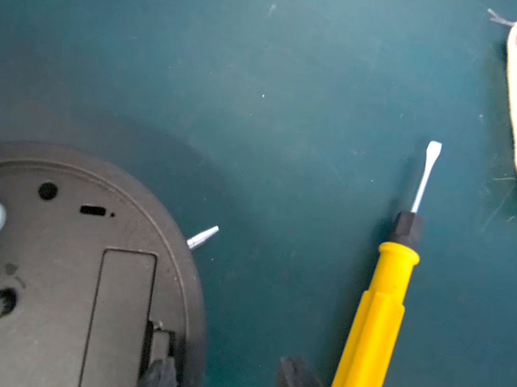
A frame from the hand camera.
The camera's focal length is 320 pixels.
<question>Left or right: which way must the jaws travel to line up with the yellow-handled screwdriver at (374, 335)?</question>
<answer>Right.</answer>
<question>What's the remaining forward stroke to the yellow-handled screwdriver at (374, 335)?</question>
<answer>1.9 inches.</answer>
